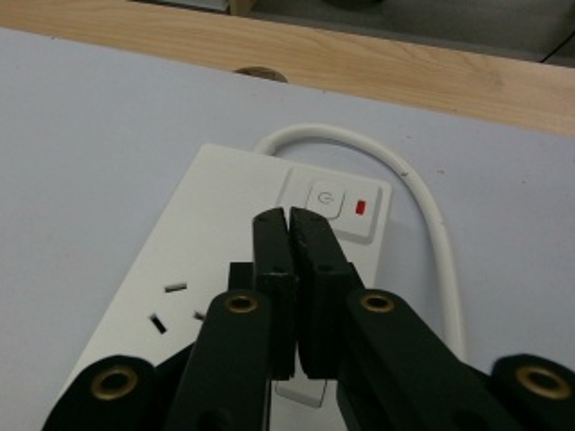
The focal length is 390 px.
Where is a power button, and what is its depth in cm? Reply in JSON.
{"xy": [327, 193], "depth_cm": 15.6}
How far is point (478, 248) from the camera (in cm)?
16.8
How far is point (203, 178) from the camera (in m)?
0.166
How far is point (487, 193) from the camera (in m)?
0.185
